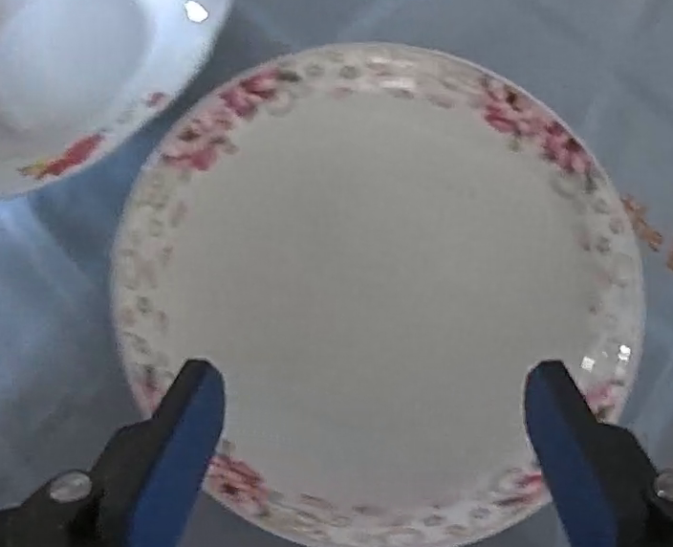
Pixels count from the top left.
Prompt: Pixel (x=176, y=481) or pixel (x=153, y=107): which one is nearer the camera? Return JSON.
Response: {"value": "pixel (x=176, y=481)"}

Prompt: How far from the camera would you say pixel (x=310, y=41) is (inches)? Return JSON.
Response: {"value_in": 9.8}

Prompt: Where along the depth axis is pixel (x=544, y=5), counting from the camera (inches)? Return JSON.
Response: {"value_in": 10.4}

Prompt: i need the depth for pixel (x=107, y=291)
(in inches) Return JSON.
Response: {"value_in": 8.3}

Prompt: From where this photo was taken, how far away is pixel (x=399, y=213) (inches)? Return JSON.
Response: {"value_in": 8.6}

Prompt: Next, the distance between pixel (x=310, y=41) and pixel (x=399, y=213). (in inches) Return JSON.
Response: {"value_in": 3.7}

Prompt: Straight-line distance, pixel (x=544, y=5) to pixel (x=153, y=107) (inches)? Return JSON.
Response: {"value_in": 7.9}

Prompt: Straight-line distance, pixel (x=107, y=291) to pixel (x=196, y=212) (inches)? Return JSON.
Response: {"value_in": 1.9}

